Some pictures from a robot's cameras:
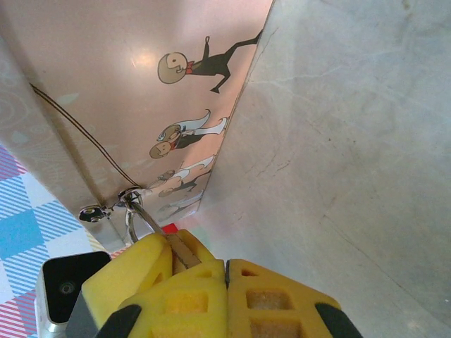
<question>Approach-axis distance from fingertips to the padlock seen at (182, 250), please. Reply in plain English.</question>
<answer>Along where the gripper points, the separation between its tips and the padlock seen at (182, 250) is 0.016 m.</answer>
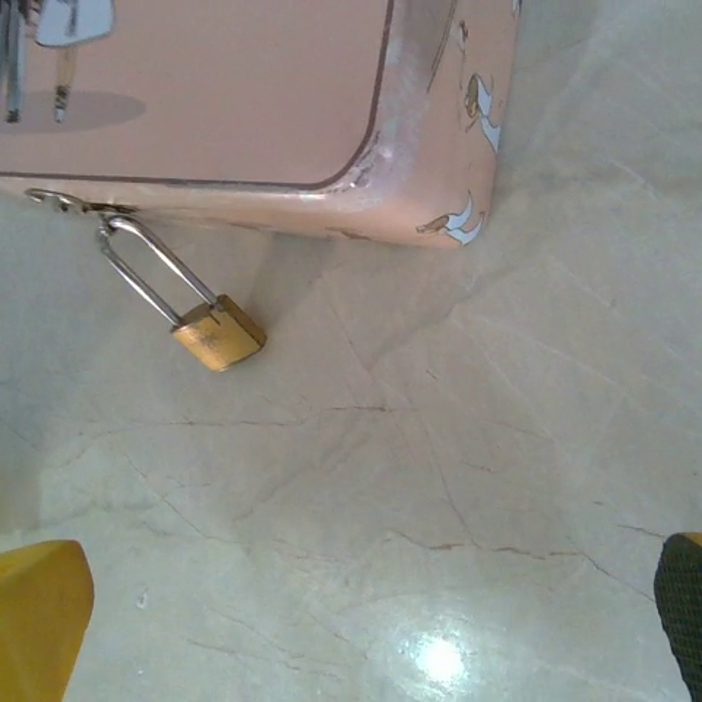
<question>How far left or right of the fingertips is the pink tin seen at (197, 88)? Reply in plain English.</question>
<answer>The side offset from the fingertips to the pink tin seen at (197, 88) works out to 0.044 m to the left.</answer>
